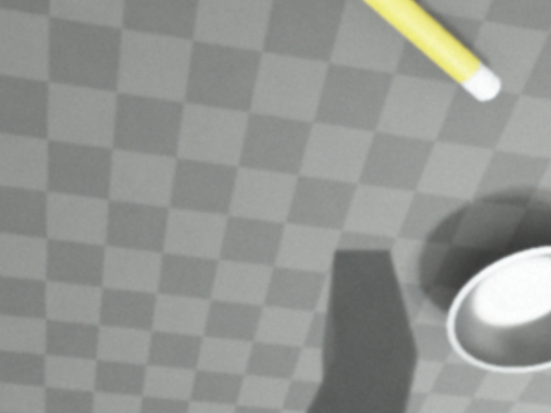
please estimate depth for the bowl at (531, 307)
Answer:
363 millimetres
Tell me which of pixel (281, 263) and pixel (436, 362) sits nearer to the lens.
Answer:
pixel (281, 263)
Is pixel (57, 217) or is pixel (122, 2) the farther one from the camera?
Answer:
pixel (57, 217)
What distance is pixel (412, 133) from the camera at?
Answer:
296 millimetres
For this image, determine the depth of pixel (92, 234).
Answer:
320 millimetres
